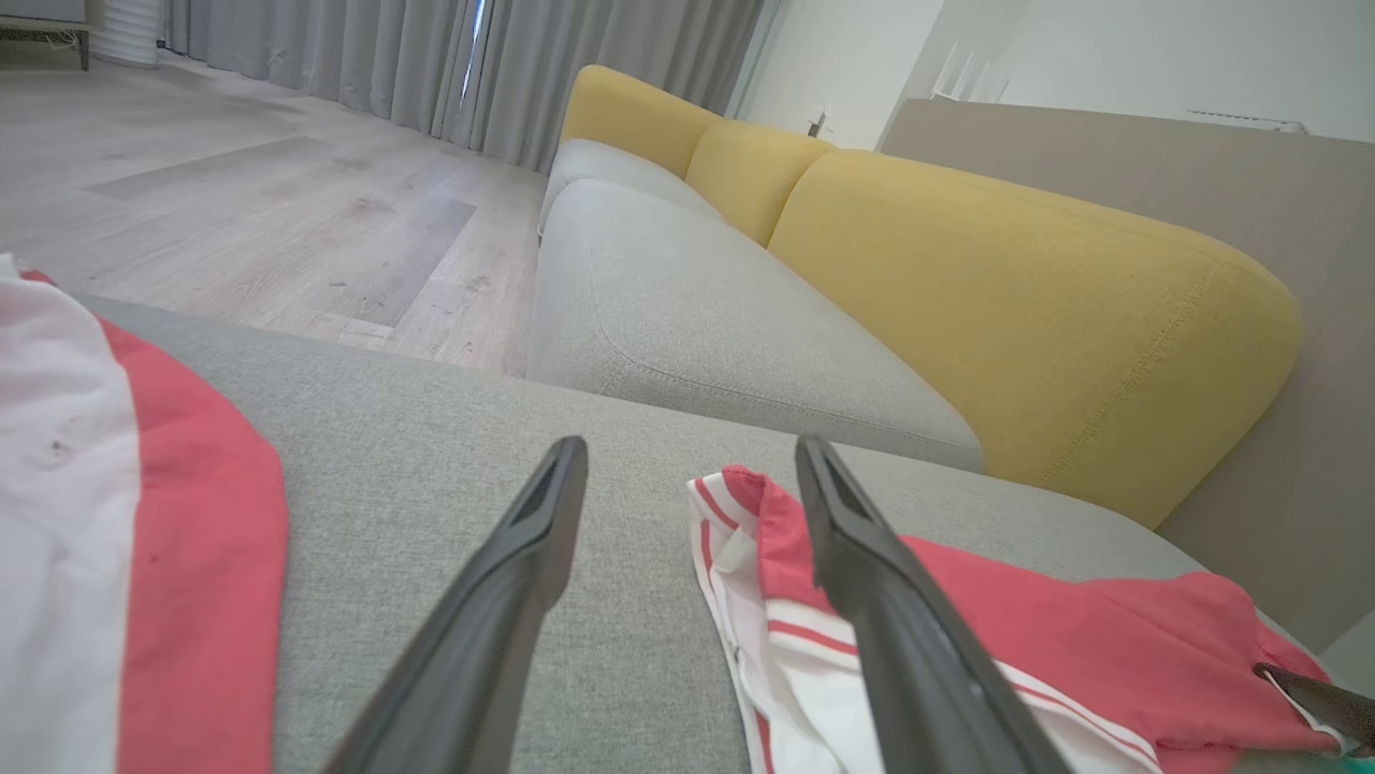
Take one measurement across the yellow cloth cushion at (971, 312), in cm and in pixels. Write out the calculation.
Real size ≈ 110.2 cm
Edge pixels: (769, 246), (1263, 409)
Size in pixels = √((1263 − 769)² + (409 − 246)²) = 520 px
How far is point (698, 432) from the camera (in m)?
0.335
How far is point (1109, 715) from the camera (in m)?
0.202
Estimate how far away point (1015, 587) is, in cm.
25.3
